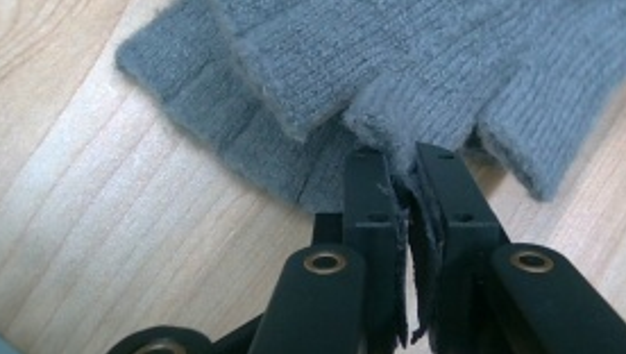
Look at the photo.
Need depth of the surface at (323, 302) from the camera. 66 mm
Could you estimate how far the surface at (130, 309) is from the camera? 138 mm
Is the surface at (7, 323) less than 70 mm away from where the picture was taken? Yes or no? No
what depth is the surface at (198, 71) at 149 mm
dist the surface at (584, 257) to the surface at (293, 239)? 88 mm
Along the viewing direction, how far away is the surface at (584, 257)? 142 mm
